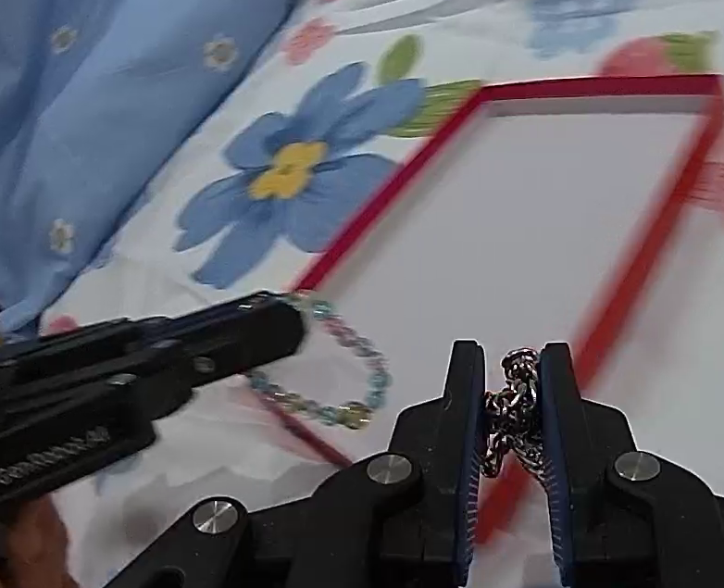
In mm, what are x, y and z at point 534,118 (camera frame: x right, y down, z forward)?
(128, -132, 400)

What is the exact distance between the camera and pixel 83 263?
0.659m

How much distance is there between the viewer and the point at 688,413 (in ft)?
0.664

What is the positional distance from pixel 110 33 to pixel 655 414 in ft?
2.777

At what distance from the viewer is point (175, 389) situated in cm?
15.2

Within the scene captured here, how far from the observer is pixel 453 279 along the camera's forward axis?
34.0 centimetres

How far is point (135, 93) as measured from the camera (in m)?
0.677

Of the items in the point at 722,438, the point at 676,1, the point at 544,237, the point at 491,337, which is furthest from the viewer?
the point at 676,1

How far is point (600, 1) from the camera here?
410mm

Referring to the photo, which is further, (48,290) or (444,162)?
(48,290)

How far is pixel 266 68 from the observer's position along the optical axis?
0.688 m

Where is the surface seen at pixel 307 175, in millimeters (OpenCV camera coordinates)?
(-51, -106, 513)

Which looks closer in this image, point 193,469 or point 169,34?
point 193,469

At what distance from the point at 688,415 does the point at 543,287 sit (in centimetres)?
11.2

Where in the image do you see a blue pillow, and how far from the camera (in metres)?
(105, 20), 0.756 metres

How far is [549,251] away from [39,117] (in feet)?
2.414

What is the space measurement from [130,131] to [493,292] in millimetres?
561

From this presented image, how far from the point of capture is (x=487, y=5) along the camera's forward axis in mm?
498

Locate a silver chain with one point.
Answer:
(514, 409)
